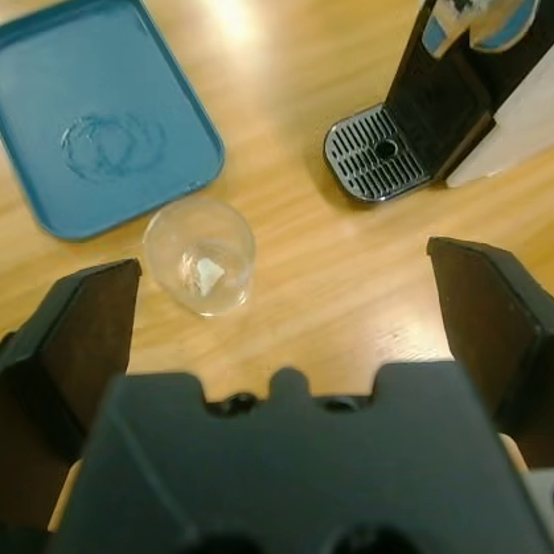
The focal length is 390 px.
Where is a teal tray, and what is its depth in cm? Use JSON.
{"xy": [91, 106], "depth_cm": 36.2}
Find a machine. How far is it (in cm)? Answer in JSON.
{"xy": [508, 40], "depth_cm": 20.9}
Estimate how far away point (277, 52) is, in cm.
39.1
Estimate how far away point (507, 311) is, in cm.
8.4
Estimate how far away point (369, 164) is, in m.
0.342
